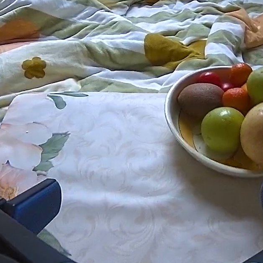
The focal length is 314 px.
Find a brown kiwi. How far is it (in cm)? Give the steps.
Position in the image: (199, 98)
Edge pixels: (180, 111), (218, 86)
Size in the image = sqrt((218 - 180)^2 + (111 - 86)^2) = 45 px
True size: about 6.0 cm
Distance = focal length * true size / size in the image = 314 * 6.0 / 45 = 41.9 cm
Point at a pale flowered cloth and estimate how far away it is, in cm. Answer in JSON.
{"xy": [119, 178], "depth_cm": 35.0}
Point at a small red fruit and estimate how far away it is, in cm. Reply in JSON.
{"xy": [210, 78], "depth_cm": 43.6}
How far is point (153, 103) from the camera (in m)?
0.449
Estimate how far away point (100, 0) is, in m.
1.056
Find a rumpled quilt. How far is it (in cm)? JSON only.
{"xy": [1, 52], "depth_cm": 78.4}
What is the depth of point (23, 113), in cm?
41.9
